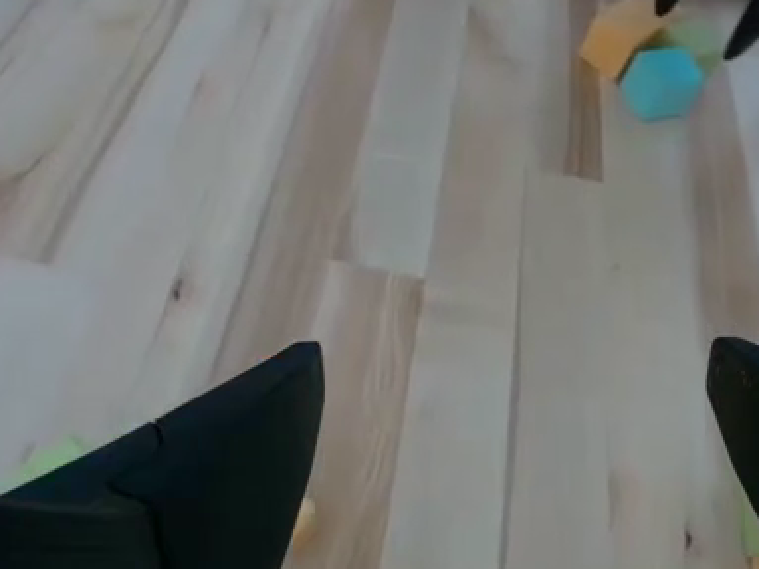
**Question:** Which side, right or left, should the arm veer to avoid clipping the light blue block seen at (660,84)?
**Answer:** Left

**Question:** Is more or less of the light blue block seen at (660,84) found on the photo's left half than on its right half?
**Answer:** Less

